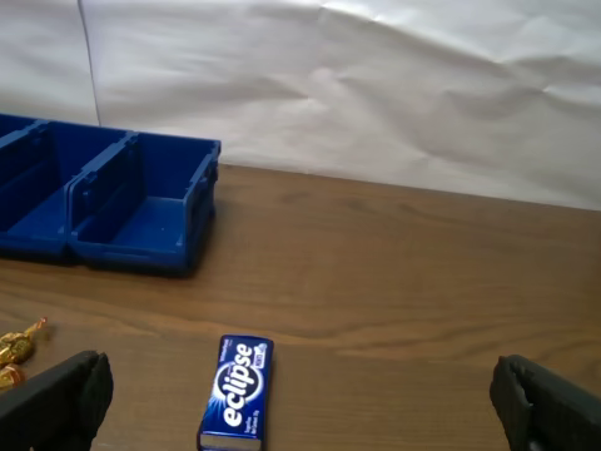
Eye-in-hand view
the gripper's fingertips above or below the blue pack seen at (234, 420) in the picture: Above
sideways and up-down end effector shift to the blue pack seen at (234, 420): Left 44 millimeters, down 141 millimeters
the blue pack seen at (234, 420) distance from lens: 242 millimeters
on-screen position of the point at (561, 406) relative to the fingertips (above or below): Below
